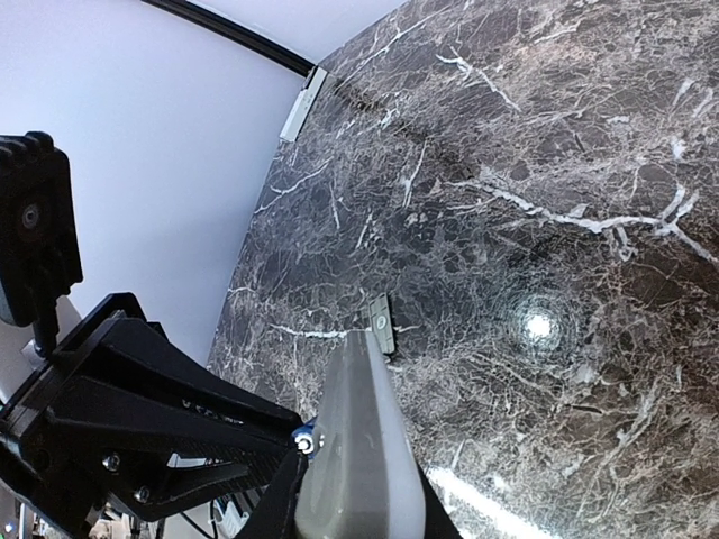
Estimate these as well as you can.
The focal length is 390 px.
* **the surface at (306, 173) range from camera (inches):** 22.8
* **depth reading for the surface at (308, 162) (inches):** 23.2
* **farther from camera (the surface at (563, 134) vs the surface at (88, 160)):** surface at (88, 160)
* **sensor-to-surface at (76, 177) distance (inches):** 23.9
